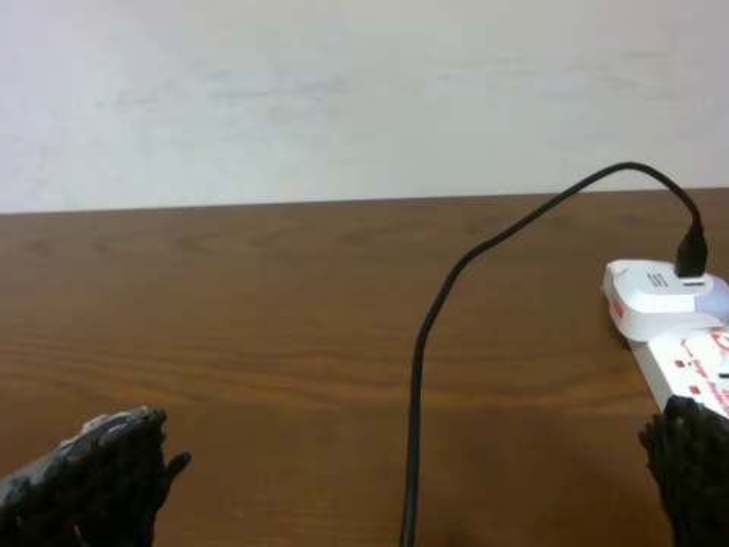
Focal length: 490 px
The white adapter near column 669, row 310, relative to the gripper: left side or right side?

right

how far do the fingers have to go forward to get to the white adapter near column 669, row 310
Give it in mm.

202

